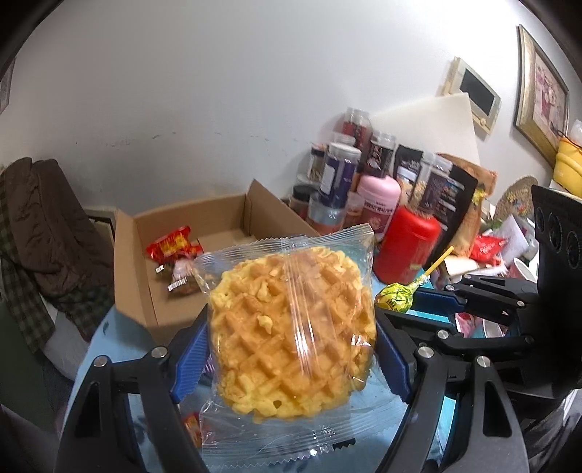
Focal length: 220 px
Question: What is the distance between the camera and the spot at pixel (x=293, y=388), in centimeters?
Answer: 7.0 cm.

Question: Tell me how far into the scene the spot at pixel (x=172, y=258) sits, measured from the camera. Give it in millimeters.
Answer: 318 mm.

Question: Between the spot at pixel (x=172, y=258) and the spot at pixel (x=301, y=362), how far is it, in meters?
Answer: 0.309 m.

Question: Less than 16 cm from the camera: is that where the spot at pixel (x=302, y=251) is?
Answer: Yes.

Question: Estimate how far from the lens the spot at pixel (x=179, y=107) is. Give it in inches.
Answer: 18.6 in.

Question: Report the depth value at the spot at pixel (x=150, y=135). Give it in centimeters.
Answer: 51.2 cm.

